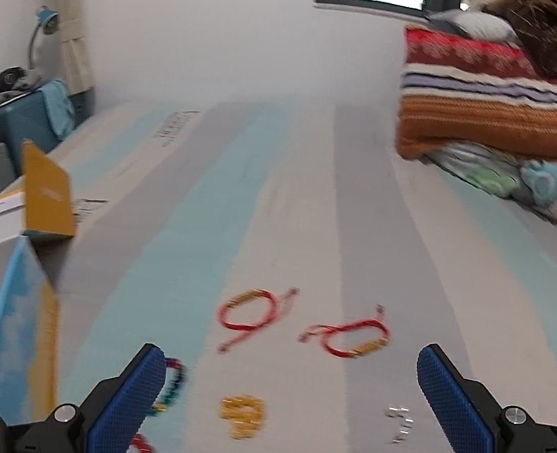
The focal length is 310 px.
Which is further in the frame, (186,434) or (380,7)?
(380,7)

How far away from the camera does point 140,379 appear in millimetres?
84

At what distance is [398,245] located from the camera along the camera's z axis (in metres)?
0.470

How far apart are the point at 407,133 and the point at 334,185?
0.314m

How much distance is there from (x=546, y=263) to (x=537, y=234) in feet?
0.412

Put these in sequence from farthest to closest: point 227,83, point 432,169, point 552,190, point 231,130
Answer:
1. point 227,83
2. point 231,130
3. point 432,169
4. point 552,190

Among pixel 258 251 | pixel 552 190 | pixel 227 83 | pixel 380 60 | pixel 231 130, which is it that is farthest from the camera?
pixel 227 83

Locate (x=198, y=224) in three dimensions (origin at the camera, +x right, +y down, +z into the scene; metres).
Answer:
(-0.134, -0.004, 0.514)

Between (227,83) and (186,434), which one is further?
(227,83)

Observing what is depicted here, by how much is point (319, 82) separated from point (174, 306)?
1018mm

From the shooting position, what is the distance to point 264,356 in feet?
0.981

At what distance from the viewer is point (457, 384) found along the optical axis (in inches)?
2.87

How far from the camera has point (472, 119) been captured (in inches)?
24.94

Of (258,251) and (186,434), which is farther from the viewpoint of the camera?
(258,251)

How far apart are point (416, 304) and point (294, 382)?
0.624ft

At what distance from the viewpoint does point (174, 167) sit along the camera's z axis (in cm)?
72.9

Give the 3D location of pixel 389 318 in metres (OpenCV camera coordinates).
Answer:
(0.131, 0.107, 0.341)

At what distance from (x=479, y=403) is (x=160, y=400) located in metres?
0.281

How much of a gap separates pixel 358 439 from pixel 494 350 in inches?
8.16

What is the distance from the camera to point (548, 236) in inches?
20.15

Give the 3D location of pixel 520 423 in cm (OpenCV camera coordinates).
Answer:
(6.2, 4.8, 4.9)

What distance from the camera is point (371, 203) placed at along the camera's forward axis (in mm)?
593

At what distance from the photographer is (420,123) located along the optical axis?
731 mm
